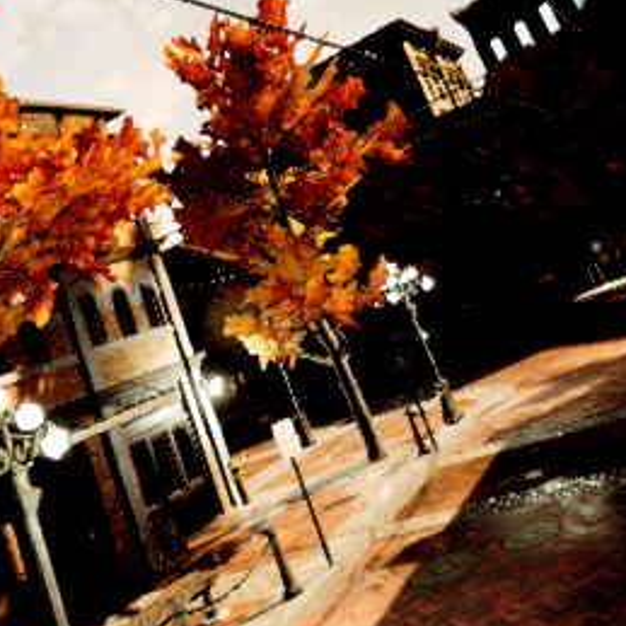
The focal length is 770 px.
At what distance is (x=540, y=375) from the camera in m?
20.3

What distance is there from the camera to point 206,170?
1526cm

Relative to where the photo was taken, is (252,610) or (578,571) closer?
(578,571)

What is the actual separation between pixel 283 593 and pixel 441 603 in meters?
2.44

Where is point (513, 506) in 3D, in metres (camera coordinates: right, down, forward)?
(2.71, 2.45, 11.48)

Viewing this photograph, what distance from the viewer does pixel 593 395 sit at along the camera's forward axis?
1591 cm

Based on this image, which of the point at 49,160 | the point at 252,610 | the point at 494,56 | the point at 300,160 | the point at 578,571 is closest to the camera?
the point at 49,160

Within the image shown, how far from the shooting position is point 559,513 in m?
10.5

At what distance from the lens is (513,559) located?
9.73 meters

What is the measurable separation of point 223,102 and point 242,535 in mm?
8404

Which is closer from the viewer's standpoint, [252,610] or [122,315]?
[252,610]

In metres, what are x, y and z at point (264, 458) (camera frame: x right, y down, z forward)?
(-1.46, 3.89, 24.05)

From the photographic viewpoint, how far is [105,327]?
1661cm

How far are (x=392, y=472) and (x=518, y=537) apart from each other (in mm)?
5571

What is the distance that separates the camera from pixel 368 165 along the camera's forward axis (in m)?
33.2

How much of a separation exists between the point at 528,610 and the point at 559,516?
7.62 ft

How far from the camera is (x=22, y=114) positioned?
53.3 ft

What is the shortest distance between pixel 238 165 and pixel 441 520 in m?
7.94

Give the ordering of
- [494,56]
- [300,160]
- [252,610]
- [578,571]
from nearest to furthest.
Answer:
[578,571] → [252,610] → [300,160] → [494,56]

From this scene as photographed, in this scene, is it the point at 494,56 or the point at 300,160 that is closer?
the point at 300,160

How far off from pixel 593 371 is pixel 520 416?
2794 millimetres

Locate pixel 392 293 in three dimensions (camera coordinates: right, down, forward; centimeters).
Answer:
(175, -62, 1760)

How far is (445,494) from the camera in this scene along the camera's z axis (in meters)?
13.4
